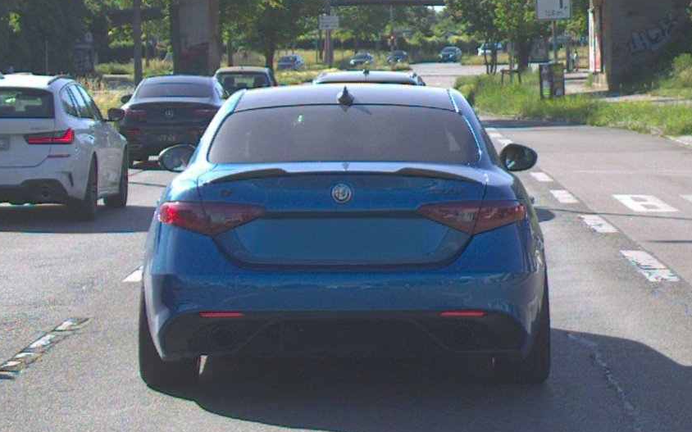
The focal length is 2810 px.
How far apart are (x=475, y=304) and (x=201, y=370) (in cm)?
121

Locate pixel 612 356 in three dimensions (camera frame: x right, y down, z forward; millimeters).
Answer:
(1414, 744, 14918)

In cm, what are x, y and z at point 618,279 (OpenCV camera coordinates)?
(194, 46, 1999)

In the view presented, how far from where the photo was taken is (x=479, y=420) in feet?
39.8

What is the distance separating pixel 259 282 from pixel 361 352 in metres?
0.52

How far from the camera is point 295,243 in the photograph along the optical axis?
37.7 feet

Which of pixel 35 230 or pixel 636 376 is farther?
pixel 35 230

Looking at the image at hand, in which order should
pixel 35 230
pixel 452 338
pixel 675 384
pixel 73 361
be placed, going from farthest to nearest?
1. pixel 35 230
2. pixel 73 361
3. pixel 675 384
4. pixel 452 338

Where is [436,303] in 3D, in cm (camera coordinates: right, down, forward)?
(38, 36, 1174)

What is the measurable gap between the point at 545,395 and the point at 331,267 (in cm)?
133

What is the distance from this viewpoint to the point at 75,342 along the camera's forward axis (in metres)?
15.6

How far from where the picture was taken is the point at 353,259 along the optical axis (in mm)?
11782

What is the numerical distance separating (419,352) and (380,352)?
0.55 feet

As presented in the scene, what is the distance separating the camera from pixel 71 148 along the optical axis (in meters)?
26.5

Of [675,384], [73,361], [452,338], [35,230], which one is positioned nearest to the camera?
[452,338]

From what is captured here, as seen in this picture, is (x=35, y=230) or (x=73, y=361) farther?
(x=35, y=230)

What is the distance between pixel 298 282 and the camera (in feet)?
38.8

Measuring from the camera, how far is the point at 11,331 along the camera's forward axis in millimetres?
16254

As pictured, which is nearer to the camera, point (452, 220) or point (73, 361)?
point (452, 220)

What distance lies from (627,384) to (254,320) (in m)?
2.67

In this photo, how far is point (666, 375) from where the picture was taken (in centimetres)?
1403

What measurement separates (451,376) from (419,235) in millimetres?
650

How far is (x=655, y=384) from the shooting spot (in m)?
13.6
